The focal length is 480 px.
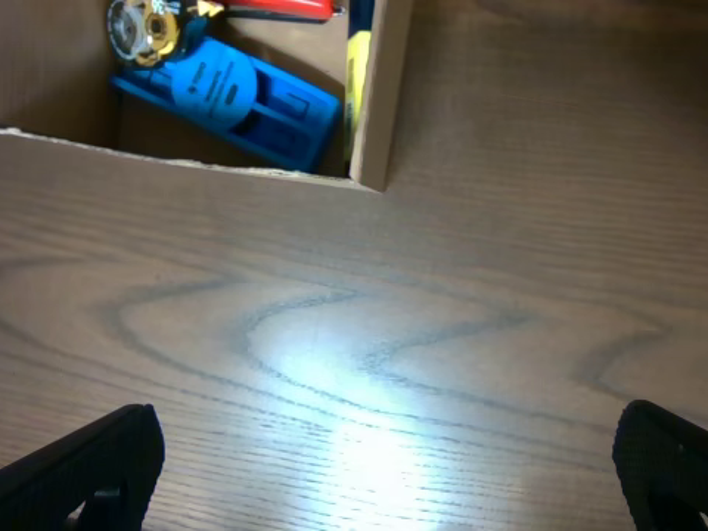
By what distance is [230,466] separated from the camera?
350 millimetres

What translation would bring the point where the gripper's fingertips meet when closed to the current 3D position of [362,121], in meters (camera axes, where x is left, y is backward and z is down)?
(0.002, -0.115, -0.097)

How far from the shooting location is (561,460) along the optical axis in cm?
30.9

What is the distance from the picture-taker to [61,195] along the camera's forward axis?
1.147 feet

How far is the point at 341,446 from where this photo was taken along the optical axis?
33.4cm

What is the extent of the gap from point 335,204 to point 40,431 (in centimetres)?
28.4

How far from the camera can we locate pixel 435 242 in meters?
0.31

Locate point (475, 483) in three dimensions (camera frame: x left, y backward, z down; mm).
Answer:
(-83, -320, 148)

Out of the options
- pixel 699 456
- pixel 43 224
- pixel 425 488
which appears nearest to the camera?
pixel 699 456

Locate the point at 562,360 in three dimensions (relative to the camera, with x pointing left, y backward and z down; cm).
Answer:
(-13.6, -30.2, 6.2)

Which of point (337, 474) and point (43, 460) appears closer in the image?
point (43, 460)

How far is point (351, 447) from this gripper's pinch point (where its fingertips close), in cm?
25.5

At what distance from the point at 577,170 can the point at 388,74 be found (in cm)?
13.4

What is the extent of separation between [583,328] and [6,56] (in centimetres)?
35.2

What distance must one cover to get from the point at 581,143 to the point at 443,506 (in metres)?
0.26

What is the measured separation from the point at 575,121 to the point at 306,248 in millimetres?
189

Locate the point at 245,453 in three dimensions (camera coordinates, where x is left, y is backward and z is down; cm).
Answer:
(7.7, -34.7, 13.4)

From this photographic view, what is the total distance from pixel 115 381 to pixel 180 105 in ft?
0.67

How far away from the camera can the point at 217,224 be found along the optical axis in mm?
332

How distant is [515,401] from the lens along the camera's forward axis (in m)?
0.31

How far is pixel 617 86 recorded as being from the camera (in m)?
0.28

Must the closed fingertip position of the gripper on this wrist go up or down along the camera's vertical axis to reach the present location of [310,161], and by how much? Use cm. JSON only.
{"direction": "up", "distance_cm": 9.8}

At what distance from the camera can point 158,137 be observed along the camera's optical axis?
0.33 meters

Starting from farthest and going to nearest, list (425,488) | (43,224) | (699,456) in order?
(43,224) → (425,488) → (699,456)

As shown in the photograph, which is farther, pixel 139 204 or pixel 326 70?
pixel 139 204

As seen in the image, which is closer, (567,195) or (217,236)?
(567,195)

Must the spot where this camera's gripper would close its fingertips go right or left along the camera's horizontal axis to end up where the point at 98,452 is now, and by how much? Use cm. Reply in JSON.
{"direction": "left", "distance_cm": 4.7}
